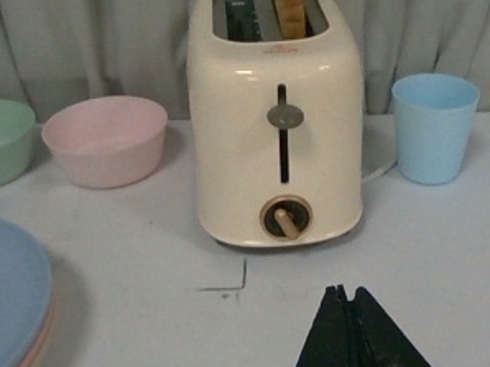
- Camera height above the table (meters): 0.331
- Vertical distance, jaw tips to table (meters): 0.261
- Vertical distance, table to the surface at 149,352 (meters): 0.000
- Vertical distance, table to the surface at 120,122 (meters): 0.018
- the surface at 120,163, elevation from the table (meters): 0.026
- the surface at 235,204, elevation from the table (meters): 0.053
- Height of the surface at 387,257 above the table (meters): 0.000
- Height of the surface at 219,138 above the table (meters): 0.106
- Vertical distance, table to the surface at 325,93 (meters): 0.137
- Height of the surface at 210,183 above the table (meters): 0.065
